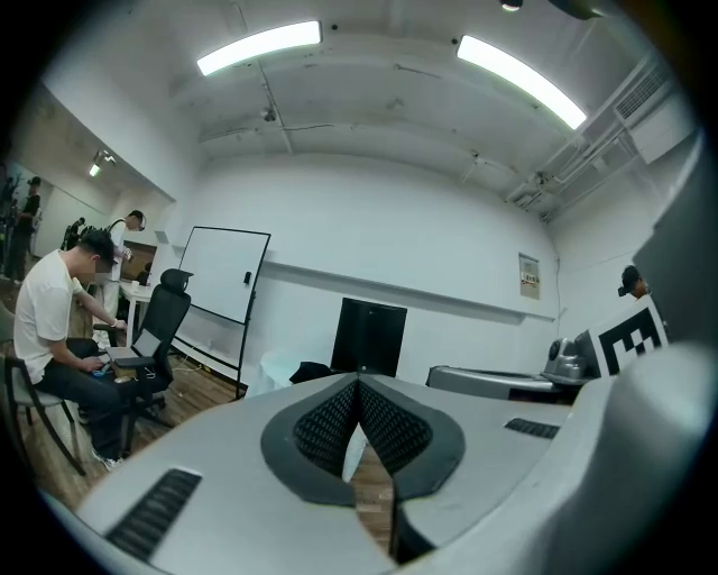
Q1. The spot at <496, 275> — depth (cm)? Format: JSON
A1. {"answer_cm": 155.4}

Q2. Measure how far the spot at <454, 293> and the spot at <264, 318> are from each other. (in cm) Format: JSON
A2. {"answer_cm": 196.6}

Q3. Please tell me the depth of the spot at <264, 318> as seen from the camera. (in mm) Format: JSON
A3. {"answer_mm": 1655}

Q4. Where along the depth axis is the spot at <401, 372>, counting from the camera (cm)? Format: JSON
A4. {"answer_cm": 154.0}

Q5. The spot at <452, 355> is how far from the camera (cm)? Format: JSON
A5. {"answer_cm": 155.9}

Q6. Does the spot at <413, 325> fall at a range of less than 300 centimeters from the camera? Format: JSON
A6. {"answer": true}

